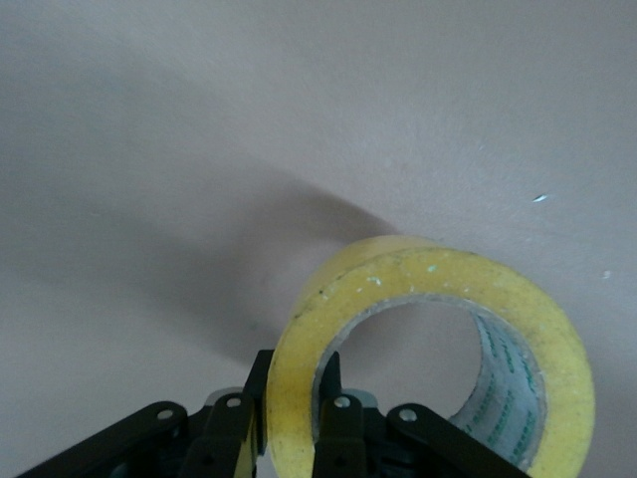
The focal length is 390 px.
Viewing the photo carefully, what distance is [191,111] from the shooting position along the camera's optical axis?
0.634ft

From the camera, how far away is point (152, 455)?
0.335ft

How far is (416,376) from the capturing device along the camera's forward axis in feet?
0.812

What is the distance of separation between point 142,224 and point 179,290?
0.041m

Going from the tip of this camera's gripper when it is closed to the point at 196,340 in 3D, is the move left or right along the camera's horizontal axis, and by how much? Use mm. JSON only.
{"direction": "left", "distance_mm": 63}

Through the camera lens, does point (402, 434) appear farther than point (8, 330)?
No

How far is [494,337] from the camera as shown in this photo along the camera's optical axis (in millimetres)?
161

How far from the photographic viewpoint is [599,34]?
0.205m

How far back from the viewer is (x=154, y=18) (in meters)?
0.181

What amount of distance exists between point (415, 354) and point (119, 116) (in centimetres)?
21.4

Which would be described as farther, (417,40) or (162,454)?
(417,40)

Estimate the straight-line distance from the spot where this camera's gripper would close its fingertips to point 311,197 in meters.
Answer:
0.099

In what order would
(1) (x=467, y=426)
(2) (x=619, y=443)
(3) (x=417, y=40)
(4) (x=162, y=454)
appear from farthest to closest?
(2) (x=619, y=443) > (3) (x=417, y=40) > (1) (x=467, y=426) > (4) (x=162, y=454)

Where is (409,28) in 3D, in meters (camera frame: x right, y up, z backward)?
(0.045, 0.109, -0.194)

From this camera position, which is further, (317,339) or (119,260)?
(119,260)

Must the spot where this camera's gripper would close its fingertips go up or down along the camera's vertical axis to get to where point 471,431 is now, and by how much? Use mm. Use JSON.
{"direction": "down", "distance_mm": 19}

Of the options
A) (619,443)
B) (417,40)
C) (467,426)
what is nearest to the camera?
(467,426)

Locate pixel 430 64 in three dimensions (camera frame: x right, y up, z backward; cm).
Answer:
(5.7, 9.3, -20.0)

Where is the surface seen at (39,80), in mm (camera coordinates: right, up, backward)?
(-135, 78, -183)

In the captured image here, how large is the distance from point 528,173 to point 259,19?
0.168m

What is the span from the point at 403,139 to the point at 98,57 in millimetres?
157

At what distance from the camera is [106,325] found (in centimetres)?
21.7

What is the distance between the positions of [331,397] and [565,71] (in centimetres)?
21.1

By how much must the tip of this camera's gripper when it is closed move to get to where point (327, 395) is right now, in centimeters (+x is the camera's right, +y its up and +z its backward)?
(1.2, 1.2, 3.8)

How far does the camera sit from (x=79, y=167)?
194mm

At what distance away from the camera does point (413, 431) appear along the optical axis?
0.104 m

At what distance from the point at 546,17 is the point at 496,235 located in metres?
0.118
